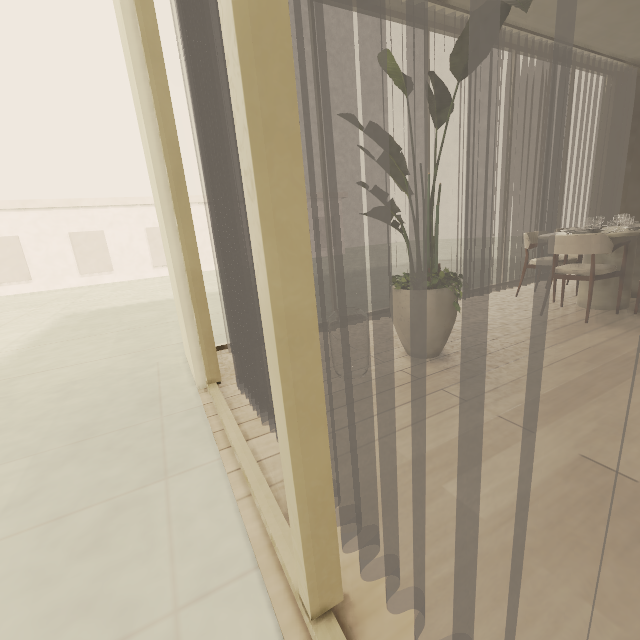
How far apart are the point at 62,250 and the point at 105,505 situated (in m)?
12.574

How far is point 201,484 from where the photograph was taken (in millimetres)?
1356

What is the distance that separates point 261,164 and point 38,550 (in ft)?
4.899

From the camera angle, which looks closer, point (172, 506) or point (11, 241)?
point (172, 506)

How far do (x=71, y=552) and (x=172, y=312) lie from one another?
4.374m

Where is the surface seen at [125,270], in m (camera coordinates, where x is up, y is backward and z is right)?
(1.793, -11.652, -7.046)

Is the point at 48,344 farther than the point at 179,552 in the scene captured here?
Yes

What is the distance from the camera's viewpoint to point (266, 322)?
2.072 ft

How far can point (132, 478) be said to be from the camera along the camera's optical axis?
1.429m

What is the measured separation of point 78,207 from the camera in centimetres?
1070.9

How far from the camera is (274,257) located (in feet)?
1.879

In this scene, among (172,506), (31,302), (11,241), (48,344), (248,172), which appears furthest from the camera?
(11,241)

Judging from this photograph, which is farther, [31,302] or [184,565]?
[31,302]

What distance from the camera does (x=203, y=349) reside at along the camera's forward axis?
2124 millimetres

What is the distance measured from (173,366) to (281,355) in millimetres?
2461

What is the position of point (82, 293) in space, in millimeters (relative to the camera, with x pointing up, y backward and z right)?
(738, -8957, -6614)

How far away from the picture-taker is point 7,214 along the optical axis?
9.950 metres

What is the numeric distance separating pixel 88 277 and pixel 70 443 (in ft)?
38.635

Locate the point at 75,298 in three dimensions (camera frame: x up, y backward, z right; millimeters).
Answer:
(534, -7988, -6072)

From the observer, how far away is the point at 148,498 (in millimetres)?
1305

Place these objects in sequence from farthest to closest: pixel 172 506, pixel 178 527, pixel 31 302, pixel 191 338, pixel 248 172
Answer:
pixel 31 302 → pixel 191 338 → pixel 172 506 → pixel 178 527 → pixel 248 172

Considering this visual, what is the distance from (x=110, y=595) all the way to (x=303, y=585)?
2.032 feet

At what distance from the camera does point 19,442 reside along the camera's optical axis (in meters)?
1.798
